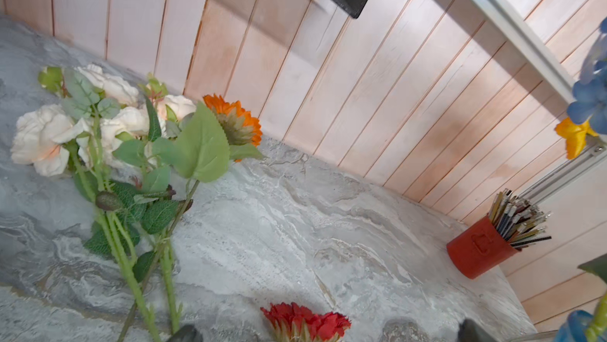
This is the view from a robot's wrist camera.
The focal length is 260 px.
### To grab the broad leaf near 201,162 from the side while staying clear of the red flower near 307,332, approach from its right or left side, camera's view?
left

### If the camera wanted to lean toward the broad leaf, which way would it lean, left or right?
left

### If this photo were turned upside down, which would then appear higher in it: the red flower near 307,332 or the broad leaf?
the red flower

